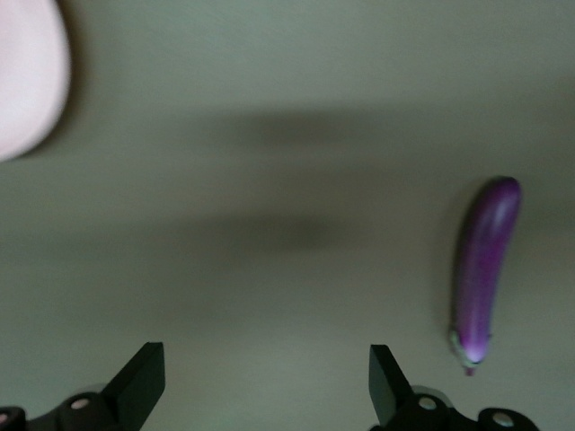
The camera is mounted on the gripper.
Prompt: As a diptych made by cutting this image in two, which panel shows the long purple eggplant, left or right?
Response: Right.

Prompt: Would pushing the long purple eggplant toward the gripper mean moving it leftward in the camera's view?
Response: Yes.

Prompt: If the goal is to get the pink plate at (x=34, y=49) farther from the photo's vertical midline, should I tap its left or right side?
Response: Right.

